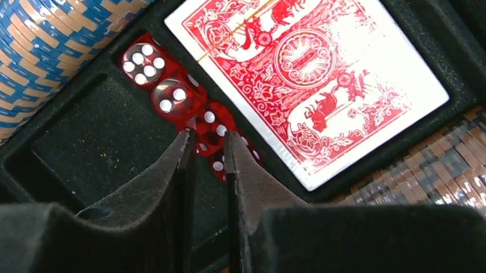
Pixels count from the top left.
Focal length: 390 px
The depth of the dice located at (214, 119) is fifteen centimetres.
